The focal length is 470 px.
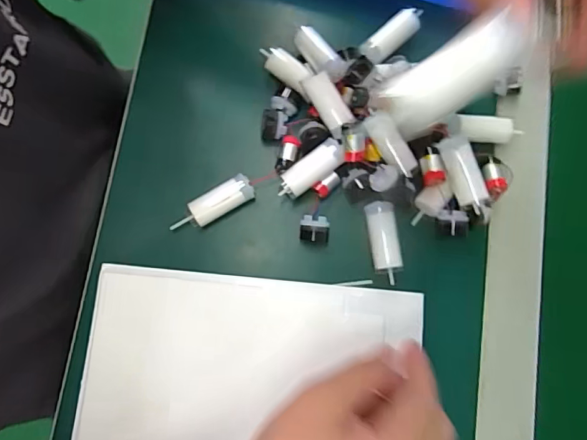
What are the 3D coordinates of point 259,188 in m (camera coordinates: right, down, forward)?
(-0.027, -0.025, 0.368)

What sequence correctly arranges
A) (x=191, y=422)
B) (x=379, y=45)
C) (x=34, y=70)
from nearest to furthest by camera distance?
(x=34, y=70) < (x=191, y=422) < (x=379, y=45)

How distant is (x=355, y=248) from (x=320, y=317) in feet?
0.19

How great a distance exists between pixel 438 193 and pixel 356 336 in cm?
11.9

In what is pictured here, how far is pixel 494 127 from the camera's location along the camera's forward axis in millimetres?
362

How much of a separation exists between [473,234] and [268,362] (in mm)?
185

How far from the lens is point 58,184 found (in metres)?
0.30

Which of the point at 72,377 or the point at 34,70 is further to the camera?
the point at 72,377

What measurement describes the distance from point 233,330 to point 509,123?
0.26 metres

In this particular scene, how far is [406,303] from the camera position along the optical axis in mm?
344

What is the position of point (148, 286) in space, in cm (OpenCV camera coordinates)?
(-10.7, 4.9, 34.5)

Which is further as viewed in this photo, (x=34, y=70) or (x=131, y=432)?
(x=131, y=432)

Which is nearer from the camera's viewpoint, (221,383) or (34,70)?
(34,70)

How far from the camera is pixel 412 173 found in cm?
34.9

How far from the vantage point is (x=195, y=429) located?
12.84 inches

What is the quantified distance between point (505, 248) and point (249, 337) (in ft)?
0.71

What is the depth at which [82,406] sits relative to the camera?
33.2 cm

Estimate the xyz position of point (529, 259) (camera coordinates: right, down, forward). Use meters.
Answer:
(0.187, 0.031, 0.381)

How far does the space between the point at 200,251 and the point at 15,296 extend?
4.92 inches

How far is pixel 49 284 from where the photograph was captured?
308 millimetres

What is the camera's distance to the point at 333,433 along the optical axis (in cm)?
23.9

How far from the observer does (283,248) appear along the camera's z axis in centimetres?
35.9

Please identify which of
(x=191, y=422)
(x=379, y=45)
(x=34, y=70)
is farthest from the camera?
(x=379, y=45)
